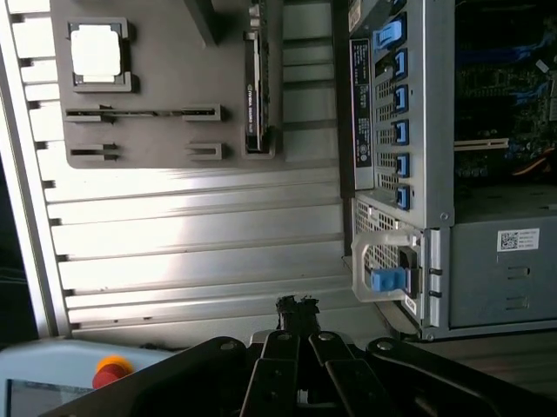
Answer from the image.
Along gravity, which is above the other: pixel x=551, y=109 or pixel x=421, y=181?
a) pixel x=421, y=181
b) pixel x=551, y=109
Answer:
a
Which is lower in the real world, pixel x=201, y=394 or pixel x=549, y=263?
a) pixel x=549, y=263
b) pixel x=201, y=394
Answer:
a
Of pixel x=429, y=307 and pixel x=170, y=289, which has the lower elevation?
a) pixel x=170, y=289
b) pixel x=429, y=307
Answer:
a
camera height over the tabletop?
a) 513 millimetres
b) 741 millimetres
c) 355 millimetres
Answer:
c
